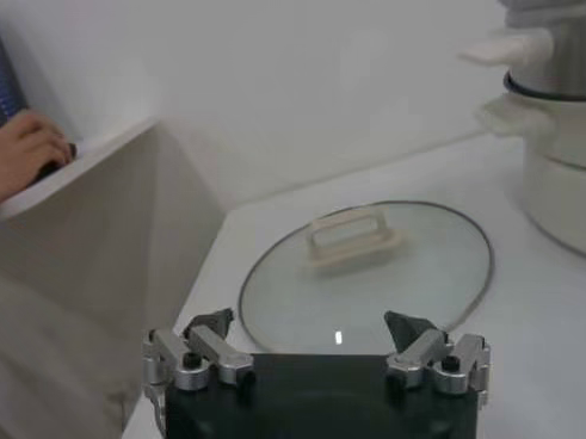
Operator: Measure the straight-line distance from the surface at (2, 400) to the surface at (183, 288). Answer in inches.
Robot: About 18.9in, straight-line.
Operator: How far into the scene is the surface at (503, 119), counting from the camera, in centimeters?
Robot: Roughly 33.7cm.
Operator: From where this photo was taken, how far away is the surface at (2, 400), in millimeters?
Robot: Roughly 859mm.
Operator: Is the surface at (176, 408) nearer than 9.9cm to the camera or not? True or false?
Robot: false
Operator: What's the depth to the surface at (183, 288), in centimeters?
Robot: Depth: 83.5cm.
